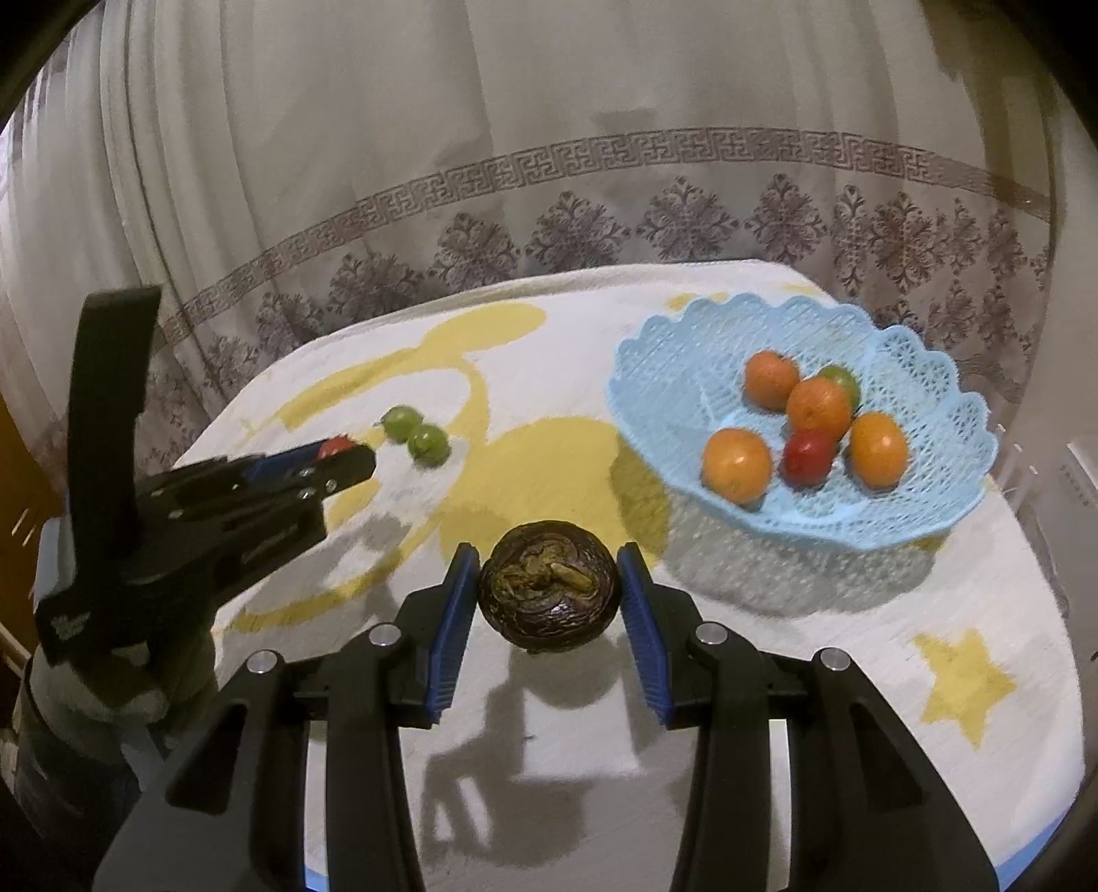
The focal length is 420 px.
Q1. If you swept your eyes down from the top edge of the picture, which of the green fruit @ 429,444 or the dark brown round fruit @ 550,589 would you come to first?
[A] the green fruit [B] the dark brown round fruit
A1. A

Q2. To touch the dark brown round fruit @ 550,589, would the camera have to travel farther than the green fruit @ 429,444 is from it?
[A] yes [B] no
A2. B

